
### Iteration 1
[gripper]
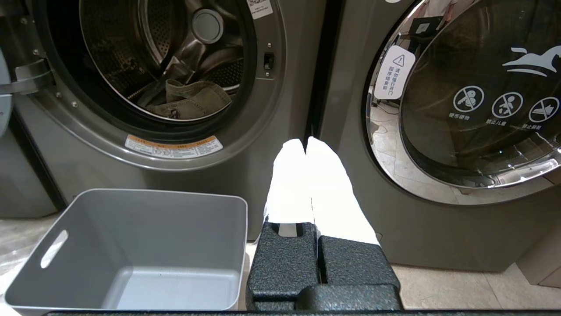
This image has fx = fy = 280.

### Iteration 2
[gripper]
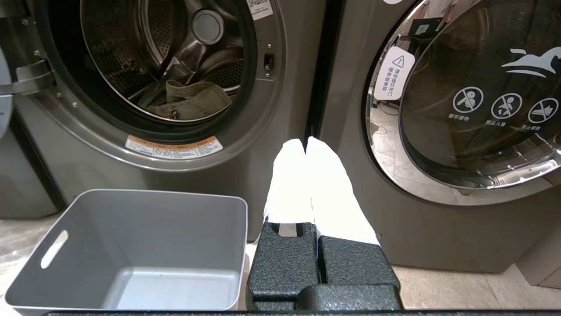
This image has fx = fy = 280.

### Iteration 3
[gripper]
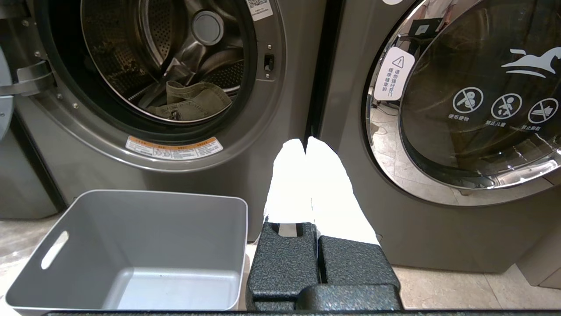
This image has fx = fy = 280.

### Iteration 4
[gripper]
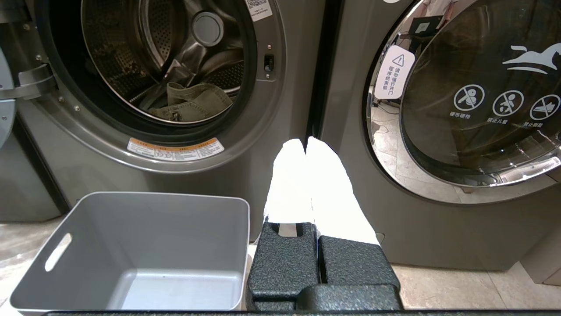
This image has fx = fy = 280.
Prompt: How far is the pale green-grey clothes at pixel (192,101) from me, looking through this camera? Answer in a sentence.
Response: The photo places the pale green-grey clothes at pixel (192,101) at a depth of 80.2 cm.

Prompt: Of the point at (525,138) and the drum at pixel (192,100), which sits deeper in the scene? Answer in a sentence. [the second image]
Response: In terms of distance to the camera, between the point at (525,138) and the drum at pixel (192,100) the larger belongs to the drum at pixel (192,100).

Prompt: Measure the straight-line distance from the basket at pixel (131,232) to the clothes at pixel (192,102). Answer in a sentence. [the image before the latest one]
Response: The distance of the basket at pixel (131,232) from the clothes at pixel (192,102) is about 37.9 cm.

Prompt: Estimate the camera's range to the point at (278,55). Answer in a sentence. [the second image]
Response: The point at (278,55) has a depth from the camera of 60.4 cm.

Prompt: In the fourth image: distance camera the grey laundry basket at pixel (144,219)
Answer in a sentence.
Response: From the look of it, the grey laundry basket at pixel (144,219) is 70.1 cm from the camera.

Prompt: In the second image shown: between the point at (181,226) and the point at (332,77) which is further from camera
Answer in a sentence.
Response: Of the pair the point at (181,226) and the point at (332,77), the one farther out is the point at (181,226).

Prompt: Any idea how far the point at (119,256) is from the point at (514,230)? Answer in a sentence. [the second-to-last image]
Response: The distance from the point at (119,256) to the point at (514,230) is 109.8 cm.

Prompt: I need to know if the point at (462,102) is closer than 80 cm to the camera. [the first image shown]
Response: yes

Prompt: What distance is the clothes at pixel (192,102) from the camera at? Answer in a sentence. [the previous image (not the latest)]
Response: From where the picture was taken, the clothes at pixel (192,102) are about 80.2 cm away.

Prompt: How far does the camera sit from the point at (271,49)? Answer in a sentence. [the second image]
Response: The point at (271,49) lies at roughly 60.4 cm from the camera.

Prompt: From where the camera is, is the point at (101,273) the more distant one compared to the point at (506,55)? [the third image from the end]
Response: yes

